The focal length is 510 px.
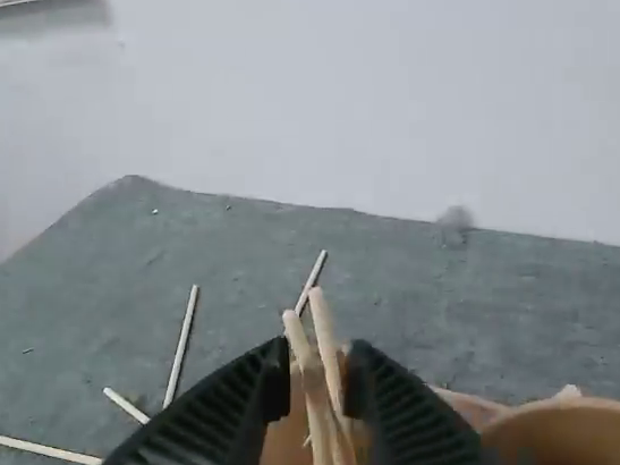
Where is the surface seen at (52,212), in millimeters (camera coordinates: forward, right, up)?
(902, -442, 34)

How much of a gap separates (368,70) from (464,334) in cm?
23.7

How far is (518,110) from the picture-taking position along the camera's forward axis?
404 mm

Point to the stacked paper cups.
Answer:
(589, 458)

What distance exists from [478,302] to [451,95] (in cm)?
17.1

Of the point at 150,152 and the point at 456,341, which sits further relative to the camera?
the point at 150,152

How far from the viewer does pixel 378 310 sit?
1.379 feet

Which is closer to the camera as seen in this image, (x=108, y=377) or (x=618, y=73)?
(x=618, y=73)

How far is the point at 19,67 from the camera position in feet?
2.225

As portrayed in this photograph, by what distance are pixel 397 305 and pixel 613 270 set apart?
6.85 inches

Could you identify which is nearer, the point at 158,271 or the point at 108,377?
the point at 108,377

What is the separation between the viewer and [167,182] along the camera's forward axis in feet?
2.285

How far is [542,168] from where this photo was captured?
426 millimetres

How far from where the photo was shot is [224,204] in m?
0.589

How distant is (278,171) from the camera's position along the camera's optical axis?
0.583 metres

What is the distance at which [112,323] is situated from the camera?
47.4 centimetres

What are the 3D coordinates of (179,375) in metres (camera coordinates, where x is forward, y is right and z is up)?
(0.409, -0.104, -0.114)

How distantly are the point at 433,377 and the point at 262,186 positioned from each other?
0.329m
